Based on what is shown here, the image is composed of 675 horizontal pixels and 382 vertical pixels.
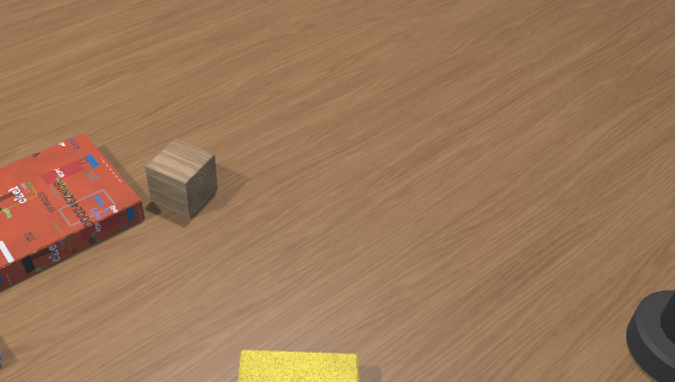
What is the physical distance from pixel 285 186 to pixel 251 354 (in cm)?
25.2

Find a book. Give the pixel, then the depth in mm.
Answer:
(22, 218), 739 mm

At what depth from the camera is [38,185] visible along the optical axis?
2.545 ft

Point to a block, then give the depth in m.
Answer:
[181, 178], 0.759 m

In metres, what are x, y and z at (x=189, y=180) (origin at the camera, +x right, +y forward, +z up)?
(-0.160, 0.759, 0.011)

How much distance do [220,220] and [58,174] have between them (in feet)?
0.631

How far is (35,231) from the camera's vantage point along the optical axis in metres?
0.727

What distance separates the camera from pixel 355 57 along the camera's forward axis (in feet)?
3.407

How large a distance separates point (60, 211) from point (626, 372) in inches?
22.96

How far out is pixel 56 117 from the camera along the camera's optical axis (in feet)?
2.980

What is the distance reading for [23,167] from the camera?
79.6cm

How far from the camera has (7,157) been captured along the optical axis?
84.8 cm

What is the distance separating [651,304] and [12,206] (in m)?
0.652

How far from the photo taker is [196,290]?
722 mm

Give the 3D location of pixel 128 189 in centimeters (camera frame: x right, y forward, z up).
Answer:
(-23.3, 77.9, 0.2)

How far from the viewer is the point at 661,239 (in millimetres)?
810
